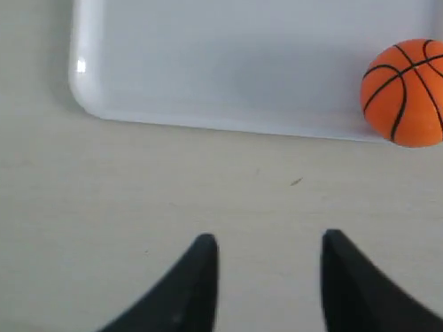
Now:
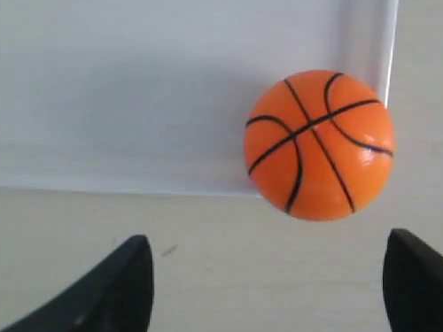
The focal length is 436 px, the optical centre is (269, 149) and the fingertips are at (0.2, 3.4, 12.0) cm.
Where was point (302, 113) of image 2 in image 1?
[407, 60]
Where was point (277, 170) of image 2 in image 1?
[387, 102]
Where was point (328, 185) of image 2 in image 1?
[424, 114]
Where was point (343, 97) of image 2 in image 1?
[437, 50]
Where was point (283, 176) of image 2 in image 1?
[390, 107]
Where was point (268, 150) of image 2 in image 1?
[381, 87]
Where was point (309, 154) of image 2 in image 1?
[412, 87]
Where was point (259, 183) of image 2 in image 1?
[371, 115]
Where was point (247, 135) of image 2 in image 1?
[364, 82]
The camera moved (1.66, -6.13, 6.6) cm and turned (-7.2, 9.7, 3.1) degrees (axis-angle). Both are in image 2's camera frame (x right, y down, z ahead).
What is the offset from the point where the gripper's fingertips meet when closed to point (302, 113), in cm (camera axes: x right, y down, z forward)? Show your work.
Same point in image 1: (407, 60)
Lens distortion: small
Without the rotation = (407, 60) rotated by (7.2, -9.7, -3.1) degrees = (326, 0)
Disparity in y = 0 - 113 = -113 px
Pixels from centre = 0 - 149 = -149 px
Depth = (focal length · move down - pixels from centre · move ahead) / disparity = (436 · (-6.13) - (-149) · 6.6) / (-113) = (-2672.68 - (-983.4)) / (-113) = -1689.28 / (-113) = 14.9 cm
Right of the camera = (x - centre x) · depth / focal length = (302 - 269) · 14.9 / 436 = 1.1 cm
Down from the camera = (y - centre y) · depth / focal length = (113 - 149) · 14.9 / 436 = -1.2 cm
From the fingertips = (right, down, depth) - fingertips = (1.1, -1.2, 14.9) - (0.2, 3.4, 12.0) = (0.9, -4.6, 2.9) cm
Between the fingers? no
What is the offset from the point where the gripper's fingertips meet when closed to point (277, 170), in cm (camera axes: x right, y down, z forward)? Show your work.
Same point in image 1: (387, 102)
Lens distortion: small
Without the rotation = (387, 102) rotated by (7.2, -9.7, -3.1) degrees = (308, 43)
Disparity in y = 43 - 170 = -127 px
Pixels from centre = 43 - 149 = -106 px
Depth = (focal length · move down - pixels from centre · move ahead) / disparity = (436 · (-6.13) - (-106) · 6.6) / (-127) = (-2672.68 - (-699.6)) / (-127) = -1973.08 / (-127) = 15.5 cm
Right of the camera = (x - centre x) · depth / focal length = (277 - 269) · 15.5 / 436 = 0.3 cm
Down from the camera = (y - centre y) · depth / focal length = (170 - 149) · 15.5 / 436 = 0.7 cm
From the fingertips = (right, down, depth) - fingertips = (0.3, 0.7, 15.5) - (0.2, 3.4, 12.0) = (0.1, -2.7, 3.5) cm
Between the fingers? no
